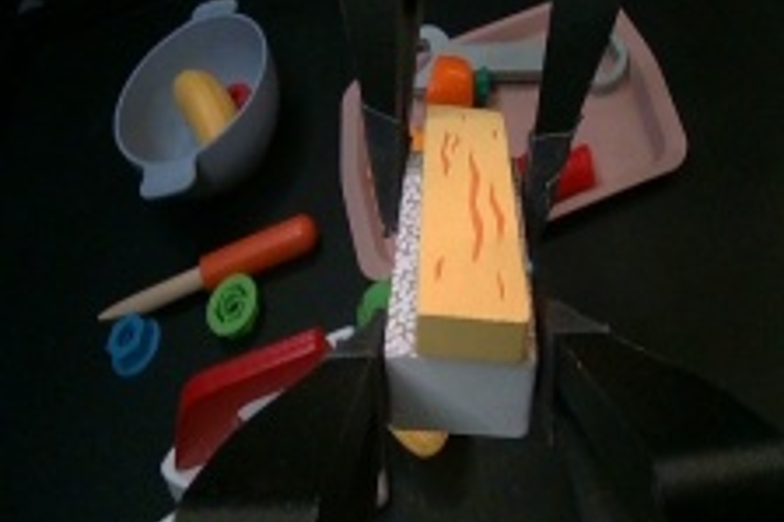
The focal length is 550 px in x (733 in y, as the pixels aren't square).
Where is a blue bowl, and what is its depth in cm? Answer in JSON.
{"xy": [145, 113], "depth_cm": 44.7}
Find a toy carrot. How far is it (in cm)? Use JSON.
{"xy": [218, 268], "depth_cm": 38.3}
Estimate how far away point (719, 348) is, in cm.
31.0
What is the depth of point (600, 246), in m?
0.353
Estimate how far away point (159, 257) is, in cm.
42.1
